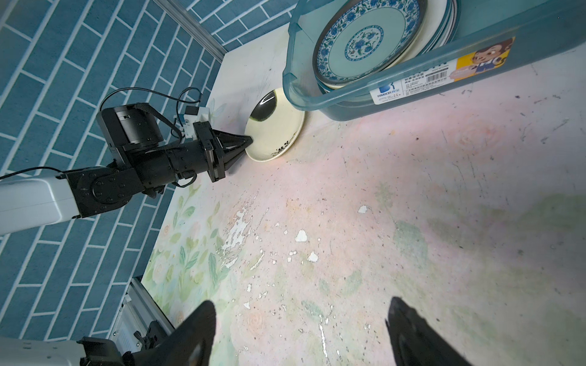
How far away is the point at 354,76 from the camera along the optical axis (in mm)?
281

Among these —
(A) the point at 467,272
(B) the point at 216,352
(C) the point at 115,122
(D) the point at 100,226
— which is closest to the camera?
(A) the point at 467,272

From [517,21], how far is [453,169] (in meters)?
0.12

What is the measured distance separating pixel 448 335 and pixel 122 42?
2.723 ft

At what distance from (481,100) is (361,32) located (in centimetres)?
17.9

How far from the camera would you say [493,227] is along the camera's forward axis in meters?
0.20

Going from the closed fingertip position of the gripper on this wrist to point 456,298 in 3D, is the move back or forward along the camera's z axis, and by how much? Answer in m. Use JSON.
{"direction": "forward", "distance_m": 0.102}

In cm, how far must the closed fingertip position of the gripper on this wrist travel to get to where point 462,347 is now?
19.5

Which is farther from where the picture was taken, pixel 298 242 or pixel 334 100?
pixel 298 242

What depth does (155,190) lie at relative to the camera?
0.34 m

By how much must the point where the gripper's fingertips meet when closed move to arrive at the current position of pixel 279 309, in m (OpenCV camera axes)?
(-0.024, 0.115, 0.208)

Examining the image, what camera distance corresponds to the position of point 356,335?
23.7 cm

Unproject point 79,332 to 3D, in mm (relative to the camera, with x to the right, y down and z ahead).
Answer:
(-563, 348, 534)

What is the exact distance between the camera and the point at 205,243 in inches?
17.87

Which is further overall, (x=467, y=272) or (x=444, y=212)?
(x=444, y=212)

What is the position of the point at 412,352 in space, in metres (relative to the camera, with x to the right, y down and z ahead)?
(0.043, 0.056, 0.075)

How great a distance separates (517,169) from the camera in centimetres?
19.8

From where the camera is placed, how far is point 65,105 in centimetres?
46.8

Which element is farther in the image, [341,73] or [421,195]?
[341,73]

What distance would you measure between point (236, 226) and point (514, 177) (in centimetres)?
39.7

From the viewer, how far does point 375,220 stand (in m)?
0.26

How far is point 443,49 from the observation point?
19.2 centimetres

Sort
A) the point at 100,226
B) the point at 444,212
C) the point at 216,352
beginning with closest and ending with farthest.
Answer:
the point at 444,212
the point at 216,352
the point at 100,226

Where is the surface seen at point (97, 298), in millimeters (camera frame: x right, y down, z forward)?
(-533, 275, 553)

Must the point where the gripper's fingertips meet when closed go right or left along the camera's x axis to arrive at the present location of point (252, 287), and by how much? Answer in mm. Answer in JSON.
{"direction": "left", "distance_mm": 72}

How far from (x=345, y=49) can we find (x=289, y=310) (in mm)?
369

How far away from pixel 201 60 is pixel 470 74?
73.3 centimetres
